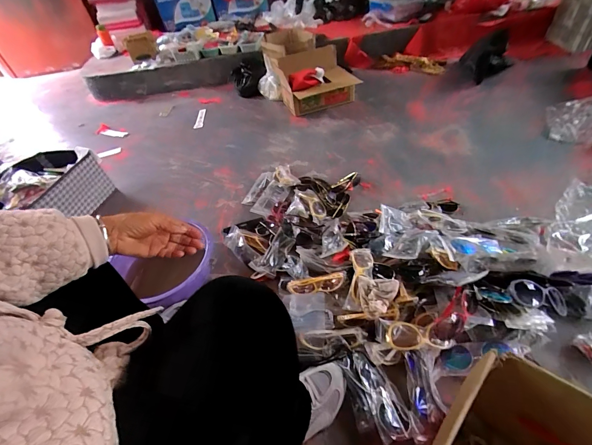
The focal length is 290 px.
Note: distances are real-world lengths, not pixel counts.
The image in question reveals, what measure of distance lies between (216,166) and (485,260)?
1.088 metres

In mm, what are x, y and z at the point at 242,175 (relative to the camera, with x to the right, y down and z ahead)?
(-225, -198, 1234)

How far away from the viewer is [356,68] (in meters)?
2.330

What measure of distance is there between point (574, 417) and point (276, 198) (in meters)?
0.892

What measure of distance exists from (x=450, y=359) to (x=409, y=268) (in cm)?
21.7

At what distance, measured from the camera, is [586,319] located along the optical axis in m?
0.681

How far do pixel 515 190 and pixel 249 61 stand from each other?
1.609 meters

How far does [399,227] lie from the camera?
868 mm

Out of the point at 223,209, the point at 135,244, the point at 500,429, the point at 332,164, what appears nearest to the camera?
the point at 135,244

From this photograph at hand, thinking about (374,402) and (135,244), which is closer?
(135,244)

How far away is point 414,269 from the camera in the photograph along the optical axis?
29.18 inches

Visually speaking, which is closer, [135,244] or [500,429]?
[135,244]

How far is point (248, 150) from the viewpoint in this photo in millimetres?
1422

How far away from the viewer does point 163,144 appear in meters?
1.540

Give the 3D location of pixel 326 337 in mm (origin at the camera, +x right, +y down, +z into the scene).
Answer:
(70, 264, 674)

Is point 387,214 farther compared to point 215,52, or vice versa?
point 215,52

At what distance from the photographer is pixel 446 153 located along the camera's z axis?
4.057ft

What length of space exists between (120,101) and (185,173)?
119.5 centimetres

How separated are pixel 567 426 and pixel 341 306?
41.3cm

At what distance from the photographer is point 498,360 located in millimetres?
405

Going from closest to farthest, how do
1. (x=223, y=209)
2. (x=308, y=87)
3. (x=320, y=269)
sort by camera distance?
1. (x=320, y=269)
2. (x=223, y=209)
3. (x=308, y=87)

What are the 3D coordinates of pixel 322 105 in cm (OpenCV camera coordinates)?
(15.1, -67.4, 169.6)

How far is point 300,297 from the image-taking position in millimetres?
749
